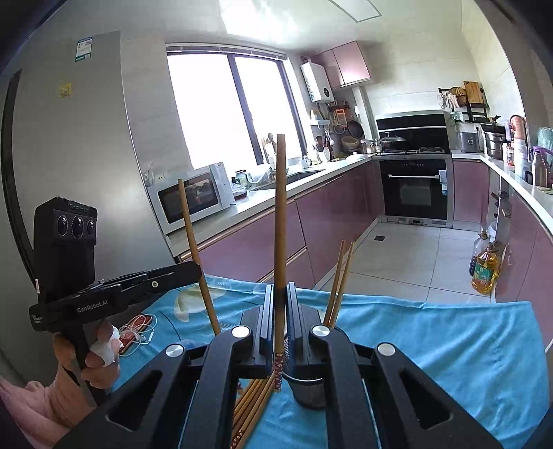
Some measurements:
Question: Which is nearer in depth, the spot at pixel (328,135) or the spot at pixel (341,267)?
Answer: Closer: the spot at pixel (341,267)

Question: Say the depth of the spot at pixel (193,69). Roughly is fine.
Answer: The spot at pixel (193,69) sits about 49 in away.

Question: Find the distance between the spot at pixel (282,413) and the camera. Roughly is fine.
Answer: Its depth is about 9 in.

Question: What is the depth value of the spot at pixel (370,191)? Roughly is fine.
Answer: Looks like 84 in.

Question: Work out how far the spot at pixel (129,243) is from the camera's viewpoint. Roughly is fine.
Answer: Estimated at 22 in.

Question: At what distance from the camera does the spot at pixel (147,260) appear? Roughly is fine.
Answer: Approximately 24 in.

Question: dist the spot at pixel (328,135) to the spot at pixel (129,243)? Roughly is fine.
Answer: About 93 in, straight-line.

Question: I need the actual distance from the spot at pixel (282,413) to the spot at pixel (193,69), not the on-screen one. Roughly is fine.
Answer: About 82 in.

